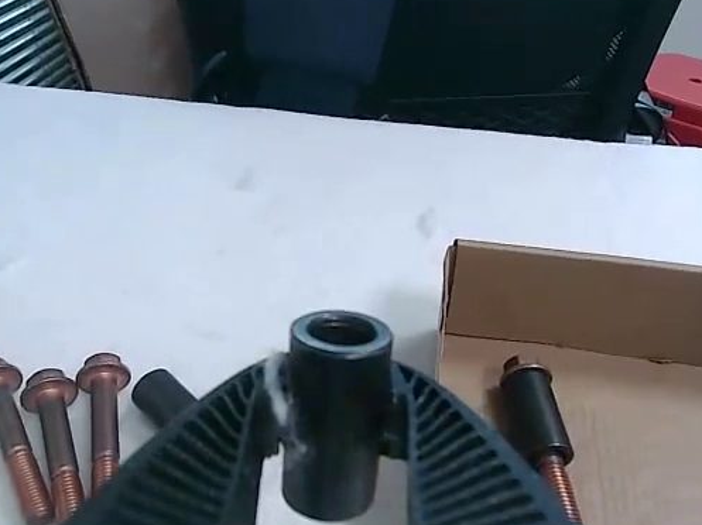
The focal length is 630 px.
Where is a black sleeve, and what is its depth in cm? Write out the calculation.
Pixel: (341, 449)
Edge pixels: (330, 311), (330, 521)
Apparent size = 521 − 311 = 210 px
Real size ≈ 4.2 cm
Depth = focal length × real size / apparent size = 630 × 4.2 / 210 = 12.6 cm
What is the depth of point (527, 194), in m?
0.472
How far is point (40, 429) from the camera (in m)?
0.276
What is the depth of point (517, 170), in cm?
49.4
